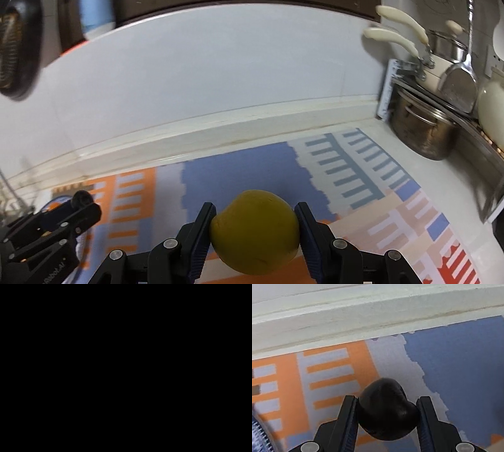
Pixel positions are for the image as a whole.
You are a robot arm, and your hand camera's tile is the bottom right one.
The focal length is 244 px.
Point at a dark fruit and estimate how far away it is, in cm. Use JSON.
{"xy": [386, 410], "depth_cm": 10.5}
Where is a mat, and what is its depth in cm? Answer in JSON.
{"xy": [469, 357], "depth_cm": 29.8}
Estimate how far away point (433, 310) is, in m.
0.356
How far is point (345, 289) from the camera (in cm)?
29.7
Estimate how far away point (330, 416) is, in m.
0.221
